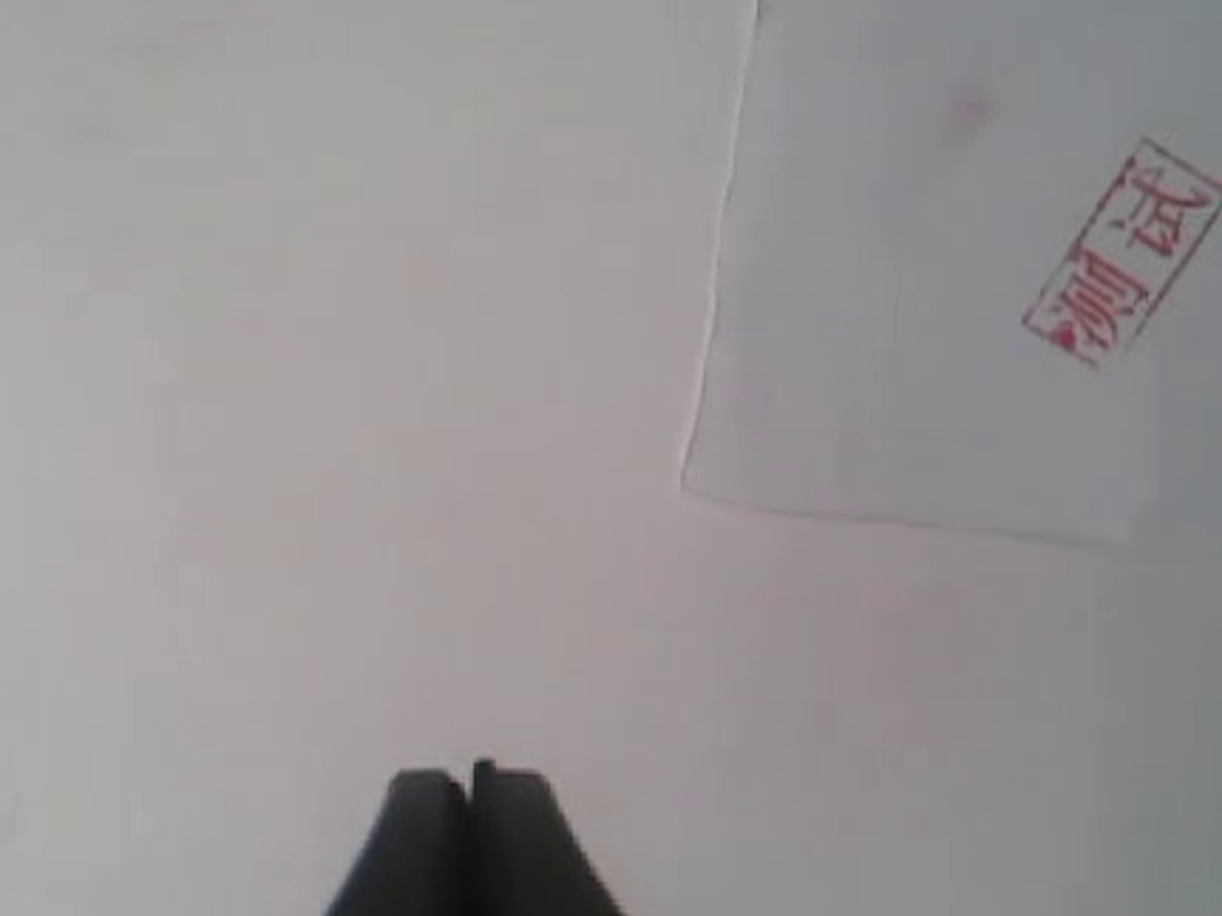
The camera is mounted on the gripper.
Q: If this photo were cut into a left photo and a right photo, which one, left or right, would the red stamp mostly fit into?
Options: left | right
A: right
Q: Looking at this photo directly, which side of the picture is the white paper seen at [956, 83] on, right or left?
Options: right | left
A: right
